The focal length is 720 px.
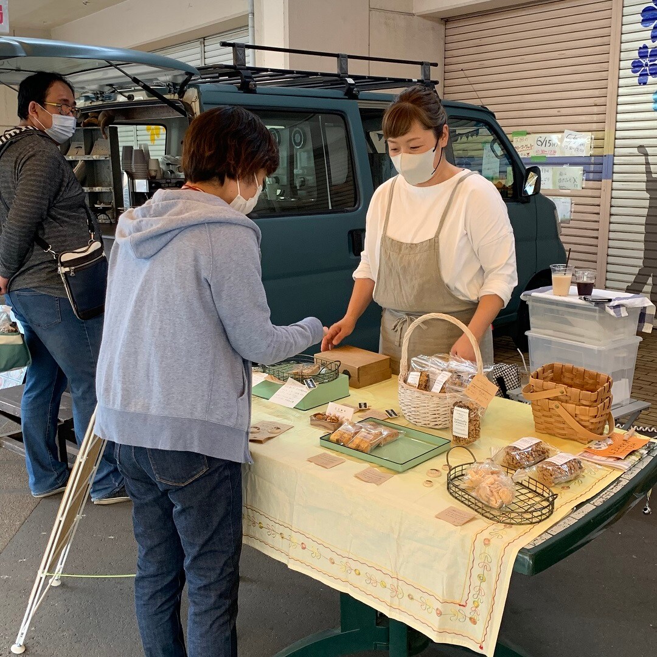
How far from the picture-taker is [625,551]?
3217 mm

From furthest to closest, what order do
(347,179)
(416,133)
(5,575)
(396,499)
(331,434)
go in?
(347,179)
(5,575)
(416,133)
(331,434)
(396,499)

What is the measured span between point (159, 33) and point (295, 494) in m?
9.41

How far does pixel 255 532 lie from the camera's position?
83.4 inches

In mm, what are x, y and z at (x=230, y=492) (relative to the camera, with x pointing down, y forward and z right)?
(437, 1925, -262)

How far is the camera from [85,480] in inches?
102

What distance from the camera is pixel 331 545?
1.89 meters

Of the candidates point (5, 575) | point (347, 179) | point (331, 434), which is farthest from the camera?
point (347, 179)

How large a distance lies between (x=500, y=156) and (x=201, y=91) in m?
2.68

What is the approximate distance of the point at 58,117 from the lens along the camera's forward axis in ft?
10.9

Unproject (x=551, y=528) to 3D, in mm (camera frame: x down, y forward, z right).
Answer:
(459, 1655, 511)

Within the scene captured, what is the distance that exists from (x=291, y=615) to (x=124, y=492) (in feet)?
4.39

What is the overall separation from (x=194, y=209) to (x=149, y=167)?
3.21m

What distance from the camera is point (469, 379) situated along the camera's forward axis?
7.17ft

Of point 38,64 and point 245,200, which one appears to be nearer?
point 245,200

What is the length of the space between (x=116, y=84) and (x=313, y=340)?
2.47 m

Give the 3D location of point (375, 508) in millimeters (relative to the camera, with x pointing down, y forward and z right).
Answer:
(441, 1773, 116)

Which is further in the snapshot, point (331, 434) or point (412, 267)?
point (412, 267)

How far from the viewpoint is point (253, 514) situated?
2.12 meters

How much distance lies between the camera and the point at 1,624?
2.77 metres

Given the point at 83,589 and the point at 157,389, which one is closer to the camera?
the point at 157,389

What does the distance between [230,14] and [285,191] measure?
525 centimetres

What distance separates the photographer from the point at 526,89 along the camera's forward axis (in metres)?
7.78
